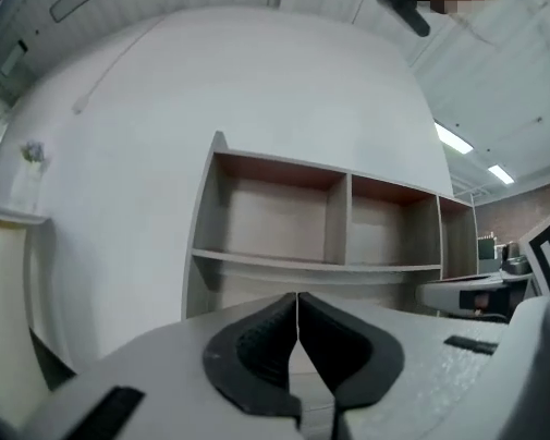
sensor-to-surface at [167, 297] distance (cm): 38.1
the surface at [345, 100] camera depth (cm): 53.4
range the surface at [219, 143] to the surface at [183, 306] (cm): 34.1
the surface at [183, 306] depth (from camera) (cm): 27.4
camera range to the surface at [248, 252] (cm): 41.8
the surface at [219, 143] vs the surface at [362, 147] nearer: surface at [219, 143]
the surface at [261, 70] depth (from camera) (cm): 53.1
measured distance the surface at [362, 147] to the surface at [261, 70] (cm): 51.6
